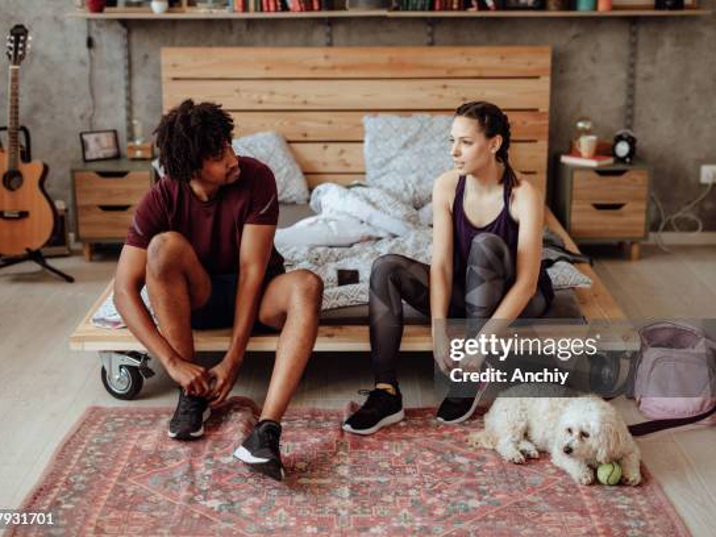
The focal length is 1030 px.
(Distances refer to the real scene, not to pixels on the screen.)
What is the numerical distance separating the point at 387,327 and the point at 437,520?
0.69 m

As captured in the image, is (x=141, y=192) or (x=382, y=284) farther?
(x=141, y=192)

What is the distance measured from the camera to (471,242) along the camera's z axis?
9.40 ft

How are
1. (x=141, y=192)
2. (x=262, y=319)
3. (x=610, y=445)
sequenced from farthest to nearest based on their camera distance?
(x=141, y=192) → (x=262, y=319) → (x=610, y=445)

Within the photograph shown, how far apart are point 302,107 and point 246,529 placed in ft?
8.86

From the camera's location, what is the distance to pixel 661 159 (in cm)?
485

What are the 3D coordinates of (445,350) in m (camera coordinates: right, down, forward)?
(0.24, 0.23, 2.83)

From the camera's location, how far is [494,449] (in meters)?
2.71

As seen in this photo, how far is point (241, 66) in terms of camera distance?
15.2 feet

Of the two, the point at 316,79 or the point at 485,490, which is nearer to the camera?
the point at 485,490

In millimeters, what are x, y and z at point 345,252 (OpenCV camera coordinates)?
(-44, -58, 3635)

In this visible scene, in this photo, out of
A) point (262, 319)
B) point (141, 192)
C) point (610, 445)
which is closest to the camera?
point (610, 445)

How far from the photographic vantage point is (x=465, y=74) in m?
4.64

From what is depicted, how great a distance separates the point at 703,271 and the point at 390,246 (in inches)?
62.7

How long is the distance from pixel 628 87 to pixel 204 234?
265cm

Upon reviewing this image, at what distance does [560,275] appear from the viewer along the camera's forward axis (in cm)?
328

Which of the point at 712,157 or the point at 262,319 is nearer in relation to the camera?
the point at 262,319

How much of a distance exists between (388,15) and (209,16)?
781 mm

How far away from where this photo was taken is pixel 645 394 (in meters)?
2.97

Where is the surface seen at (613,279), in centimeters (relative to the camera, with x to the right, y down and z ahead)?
(108, 5, 432)

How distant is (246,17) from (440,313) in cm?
218

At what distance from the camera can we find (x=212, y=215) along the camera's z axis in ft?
9.30

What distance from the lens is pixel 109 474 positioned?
2577 mm
